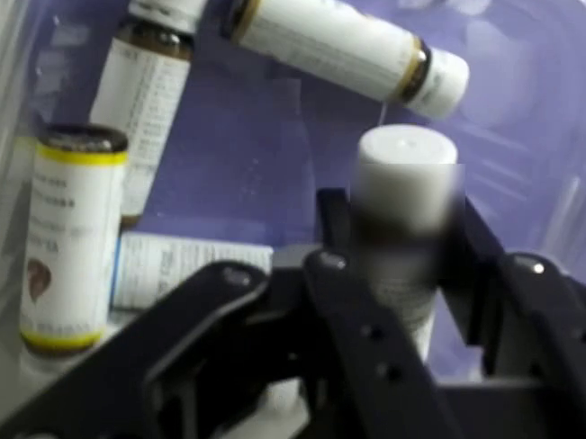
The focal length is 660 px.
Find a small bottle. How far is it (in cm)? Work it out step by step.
Pixel: (150, 53)
Opposite edges: (99, 85), (176, 109)
Size in the image = √((176 - 99)² + (109 - 85)²) = 81 px
True size ≈ 2.3 cm
Distance from the camera = focal length × true size / size in the image = 660 × 2.3 / 81 = 18.7 cm
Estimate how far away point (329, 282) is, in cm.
12.0
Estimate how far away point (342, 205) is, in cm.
15.6
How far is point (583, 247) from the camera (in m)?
0.259
